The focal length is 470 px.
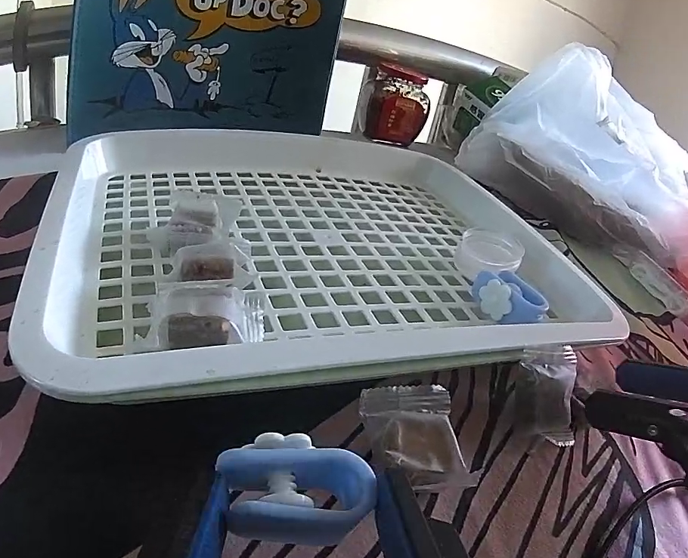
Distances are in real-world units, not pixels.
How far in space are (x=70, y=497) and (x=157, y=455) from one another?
0.114 ft

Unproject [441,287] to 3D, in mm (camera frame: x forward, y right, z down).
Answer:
(263, 56, 4)

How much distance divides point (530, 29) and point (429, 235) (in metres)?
2.056

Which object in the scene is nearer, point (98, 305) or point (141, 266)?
point (98, 305)

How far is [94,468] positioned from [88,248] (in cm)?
12.7

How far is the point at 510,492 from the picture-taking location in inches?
6.52

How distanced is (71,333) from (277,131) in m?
0.345

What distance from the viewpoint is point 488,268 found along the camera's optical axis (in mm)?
267

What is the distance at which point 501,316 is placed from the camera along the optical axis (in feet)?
0.797

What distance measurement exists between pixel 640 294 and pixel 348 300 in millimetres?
324

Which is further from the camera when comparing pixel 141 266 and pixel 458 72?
pixel 458 72

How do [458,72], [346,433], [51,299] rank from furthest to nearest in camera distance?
[458,72] → [346,433] → [51,299]

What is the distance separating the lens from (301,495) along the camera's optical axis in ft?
0.356

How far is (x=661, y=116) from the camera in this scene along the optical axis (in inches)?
74.31

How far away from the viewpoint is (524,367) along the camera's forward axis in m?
0.194

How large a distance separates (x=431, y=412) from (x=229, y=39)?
387 mm

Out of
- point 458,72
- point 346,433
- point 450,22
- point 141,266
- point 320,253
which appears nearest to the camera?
point 346,433

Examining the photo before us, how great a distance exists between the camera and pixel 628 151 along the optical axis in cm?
41.7

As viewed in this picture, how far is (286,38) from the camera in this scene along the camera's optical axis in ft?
1.353

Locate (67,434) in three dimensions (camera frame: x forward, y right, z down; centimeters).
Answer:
(13.7, -9.8, 5.2)

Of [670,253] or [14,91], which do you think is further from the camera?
[14,91]

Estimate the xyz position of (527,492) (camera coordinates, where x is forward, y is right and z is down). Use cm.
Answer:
(16.7, 7.8, 8.4)

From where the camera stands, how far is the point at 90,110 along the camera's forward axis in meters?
0.361
